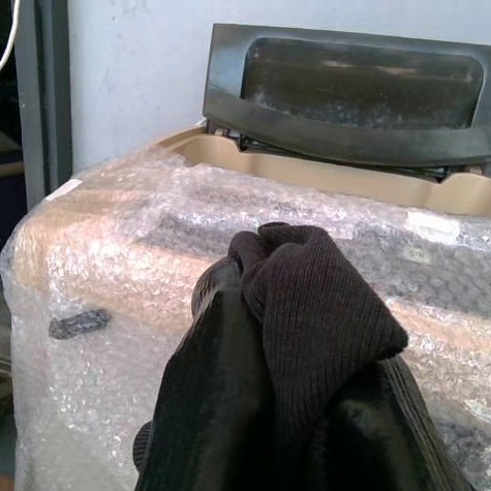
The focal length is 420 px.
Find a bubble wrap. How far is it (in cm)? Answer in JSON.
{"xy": [118, 248], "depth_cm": 31.0}
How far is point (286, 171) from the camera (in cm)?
63.4
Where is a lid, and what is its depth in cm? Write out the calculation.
Location: (330, 95)
Endpoints: (363, 163), (375, 35)
Apparent span = √((375 - 363)² + (163 - 35)²) = 129 px
Actual span ≈ 16.2 cm
Depth = focal length × actual span / apparent span = 420 × 16.2 / 129 = 52.7 cm
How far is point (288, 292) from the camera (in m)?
0.06
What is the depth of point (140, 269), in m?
0.30
